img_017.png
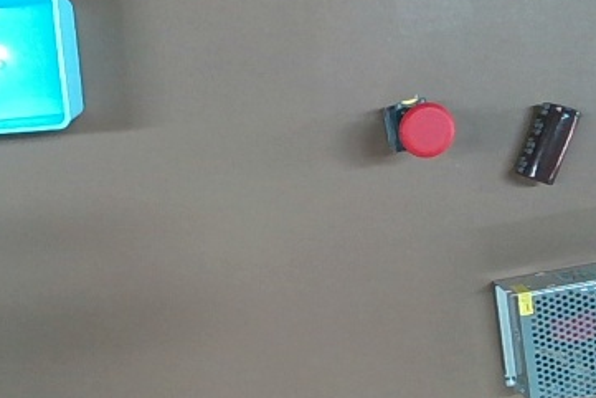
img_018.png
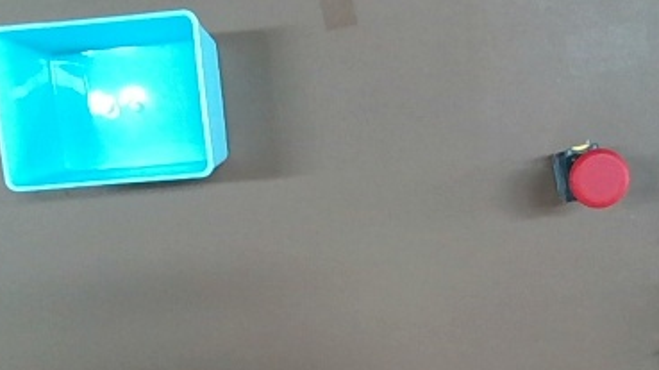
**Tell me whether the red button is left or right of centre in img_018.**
right

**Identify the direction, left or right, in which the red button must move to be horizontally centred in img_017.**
left

